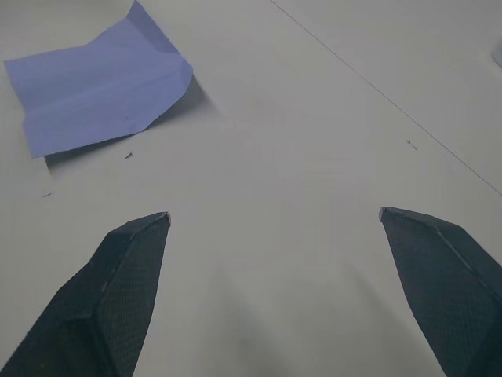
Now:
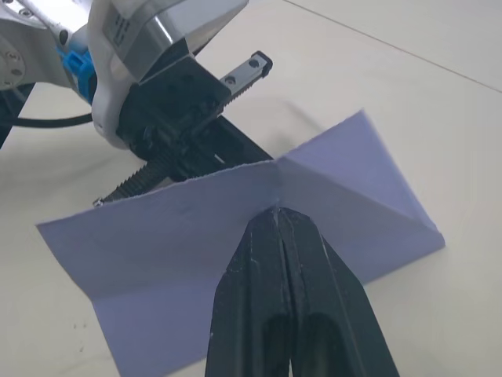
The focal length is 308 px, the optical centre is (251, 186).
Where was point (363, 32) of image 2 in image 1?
out of view
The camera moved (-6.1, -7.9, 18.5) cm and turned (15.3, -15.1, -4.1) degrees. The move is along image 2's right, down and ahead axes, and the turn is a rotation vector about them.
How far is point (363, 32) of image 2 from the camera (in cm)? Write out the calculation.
In image 1: out of view, so can't triangulate
Depth ≈ 34.7 cm
